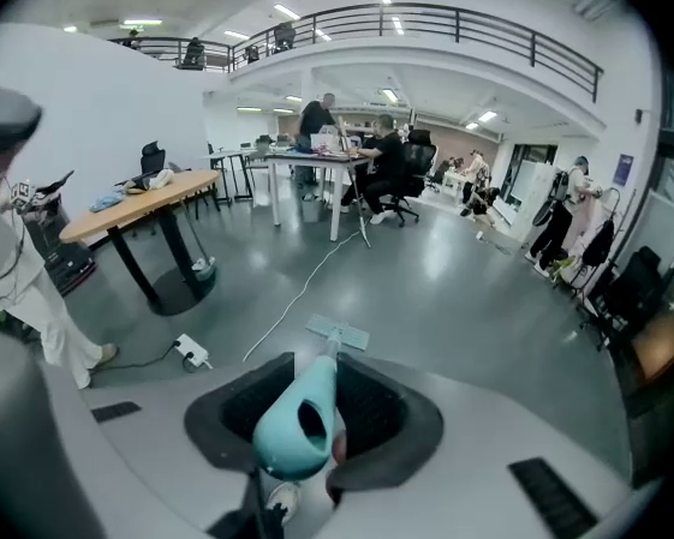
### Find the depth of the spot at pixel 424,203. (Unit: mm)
around 3187 millimeters

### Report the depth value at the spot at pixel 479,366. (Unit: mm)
around 880 millimeters

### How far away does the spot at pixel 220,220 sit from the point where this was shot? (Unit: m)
around 1.911 meters

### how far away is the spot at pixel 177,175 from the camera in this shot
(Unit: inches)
around 33.5 inches

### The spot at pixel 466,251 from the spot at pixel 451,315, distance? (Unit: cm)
around 118.2 centimeters

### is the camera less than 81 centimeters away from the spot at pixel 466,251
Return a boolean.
false

